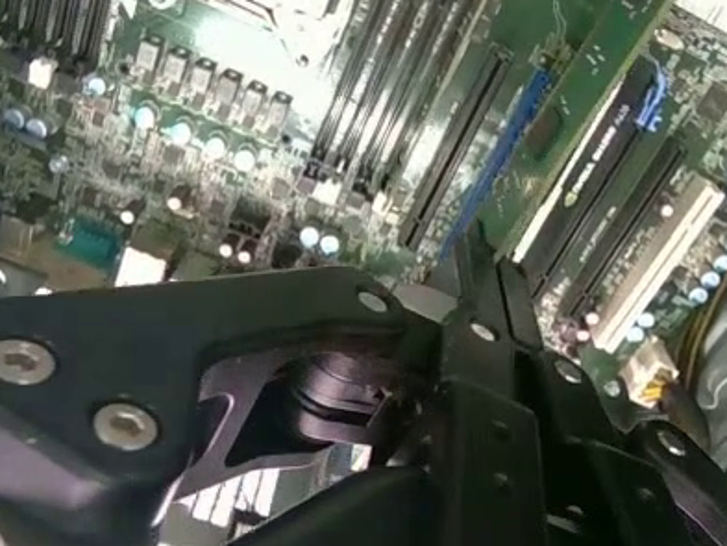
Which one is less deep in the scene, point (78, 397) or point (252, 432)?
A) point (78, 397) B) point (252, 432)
A) point (78, 397)
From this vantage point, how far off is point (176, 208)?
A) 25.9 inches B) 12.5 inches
B) 12.5 inches
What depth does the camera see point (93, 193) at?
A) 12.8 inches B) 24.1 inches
A) 12.8 inches
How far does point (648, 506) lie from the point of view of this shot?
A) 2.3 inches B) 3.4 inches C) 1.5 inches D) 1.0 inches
B) 3.4 inches
